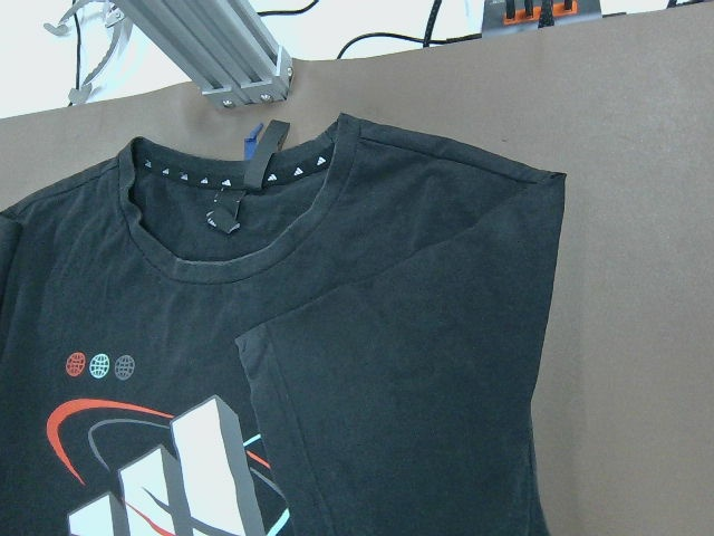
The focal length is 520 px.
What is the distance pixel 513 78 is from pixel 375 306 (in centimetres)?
17.6

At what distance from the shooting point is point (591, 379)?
0.276 metres

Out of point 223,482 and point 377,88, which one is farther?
point 377,88

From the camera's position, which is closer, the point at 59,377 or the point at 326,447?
the point at 326,447

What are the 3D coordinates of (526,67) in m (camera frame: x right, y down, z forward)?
(0.111, -0.131, 0.341)

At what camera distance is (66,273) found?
1.366 ft

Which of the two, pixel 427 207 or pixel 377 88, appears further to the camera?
pixel 377 88

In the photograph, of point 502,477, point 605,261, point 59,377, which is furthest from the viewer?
point 59,377

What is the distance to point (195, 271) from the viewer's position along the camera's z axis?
372mm

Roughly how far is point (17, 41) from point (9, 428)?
0.586 metres

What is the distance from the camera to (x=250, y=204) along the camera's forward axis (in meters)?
0.376

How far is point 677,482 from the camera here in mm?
251

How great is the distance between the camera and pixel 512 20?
1.428 feet

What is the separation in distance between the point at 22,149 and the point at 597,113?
0.489 metres

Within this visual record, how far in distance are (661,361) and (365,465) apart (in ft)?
0.555

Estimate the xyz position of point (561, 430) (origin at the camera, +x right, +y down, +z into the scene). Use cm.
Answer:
(10.8, 8.7, 27.3)

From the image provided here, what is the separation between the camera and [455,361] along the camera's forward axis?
0.297 meters

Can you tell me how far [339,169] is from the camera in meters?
0.354

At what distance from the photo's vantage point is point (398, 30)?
1.667 ft

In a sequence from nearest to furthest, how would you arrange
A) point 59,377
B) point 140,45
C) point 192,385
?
point 192,385, point 59,377, point 140,45

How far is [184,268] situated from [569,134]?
27.6cm

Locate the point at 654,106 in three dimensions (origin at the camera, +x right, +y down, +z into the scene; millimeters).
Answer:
(176, -95, 306)

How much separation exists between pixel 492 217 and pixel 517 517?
0.165m
